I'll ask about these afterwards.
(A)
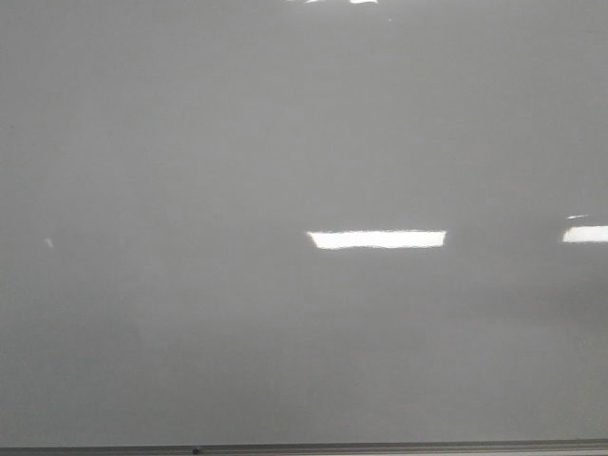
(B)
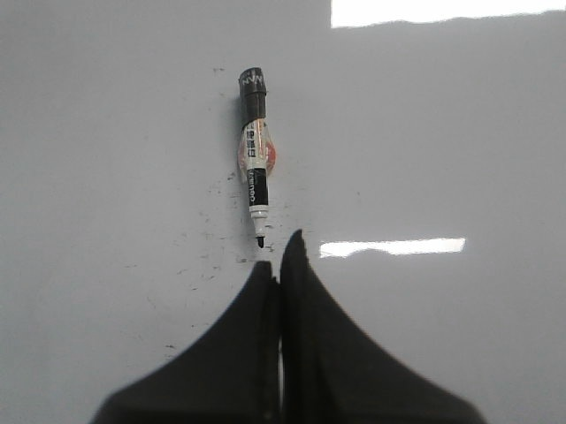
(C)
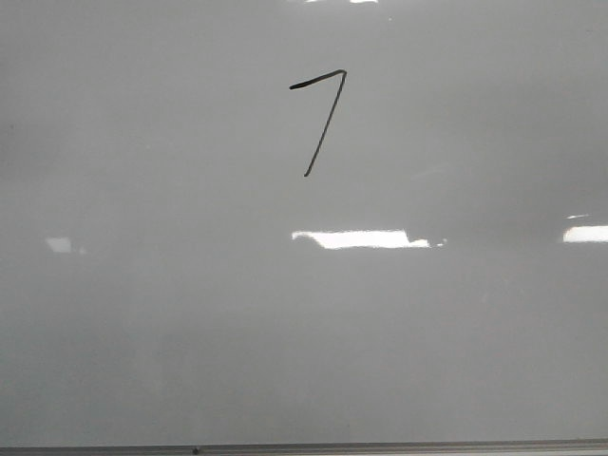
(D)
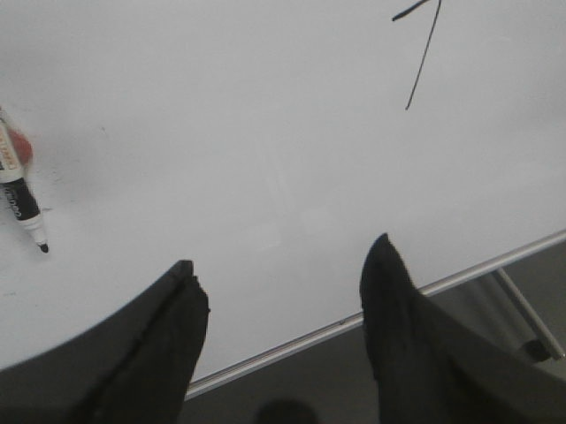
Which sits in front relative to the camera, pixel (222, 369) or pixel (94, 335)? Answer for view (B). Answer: pixel (222, 369)
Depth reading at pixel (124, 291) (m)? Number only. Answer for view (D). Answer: 0.362
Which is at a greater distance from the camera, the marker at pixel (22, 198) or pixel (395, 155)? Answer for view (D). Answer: pixel (395, 155)
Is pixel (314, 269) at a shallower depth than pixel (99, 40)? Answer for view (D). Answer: No
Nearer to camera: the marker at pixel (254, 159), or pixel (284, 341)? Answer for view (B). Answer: pixel (284, 341)
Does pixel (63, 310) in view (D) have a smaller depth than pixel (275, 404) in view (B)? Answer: No
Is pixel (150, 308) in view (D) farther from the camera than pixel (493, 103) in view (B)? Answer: No
